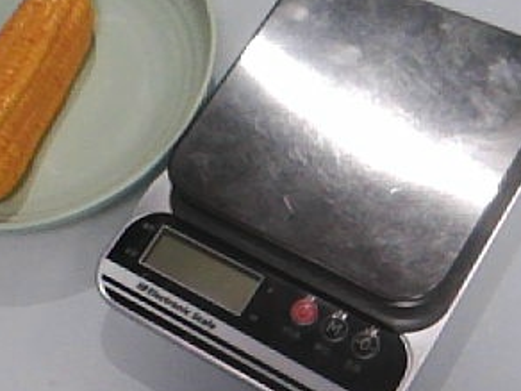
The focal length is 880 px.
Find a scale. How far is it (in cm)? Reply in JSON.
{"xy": [322, 216], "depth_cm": 37.5}
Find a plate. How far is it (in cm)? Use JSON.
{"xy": [147, 74], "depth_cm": 46.4}
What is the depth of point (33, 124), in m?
0.435
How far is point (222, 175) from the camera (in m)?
0.392
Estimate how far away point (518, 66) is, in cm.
39.4
